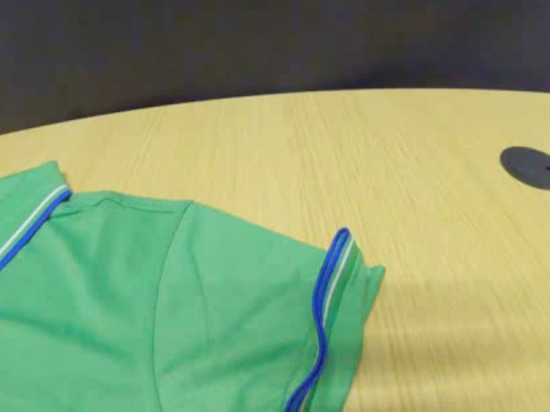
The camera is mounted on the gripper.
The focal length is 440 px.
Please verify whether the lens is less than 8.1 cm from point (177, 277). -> No
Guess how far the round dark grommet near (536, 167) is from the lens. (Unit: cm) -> I'd say 25.4 cm.
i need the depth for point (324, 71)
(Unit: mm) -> Depth: 354 mm.
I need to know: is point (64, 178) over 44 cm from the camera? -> No
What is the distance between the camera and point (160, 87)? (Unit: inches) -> Somewhere near 13.8 in.
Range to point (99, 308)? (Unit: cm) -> 17.5 cm, roughly.
